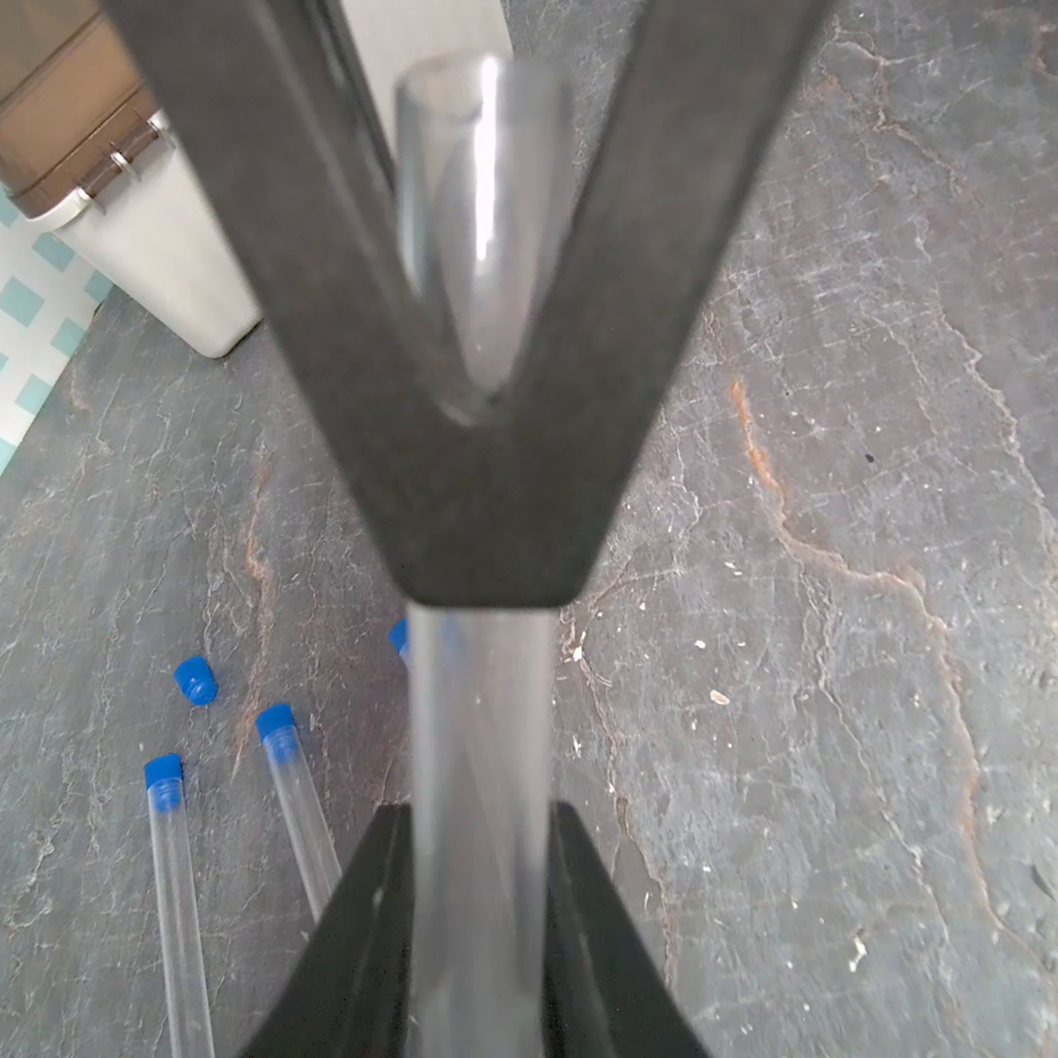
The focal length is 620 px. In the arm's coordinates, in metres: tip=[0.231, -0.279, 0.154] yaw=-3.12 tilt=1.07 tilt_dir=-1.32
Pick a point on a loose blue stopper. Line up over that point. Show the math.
Loose blue stopper: at (196, 680)
Where the gripper would land: (636, 873)
Error right in the picture: about -0.203 m
Error up in the picture: about 0.080 m
Picture right, in the arm's axes = (cos(yaw), sin(yaw)) = (cos(-3.12), sin(-3.12)) = (-1.000, -0.022)
Picture up, in the arm's axes = (-sin(yaw), cos(yaw)) = (0.022, -1.000)
Move = error right * picture right + error up * picture up = -0.203 * (-1.000, -0.022) + 0.080 * (0.022, -1.000) = (0.205, -0.076) m
Target = tip + move = (0.231, -0.279) + (0.205, -0.076) = (0.436, -0.355) m
Length of the move = sqrt(0.205^2 + (-0.076)^2) = 0.219 m
Lined up already (within 0.02 m)? 0.219 >= 0.02, so no
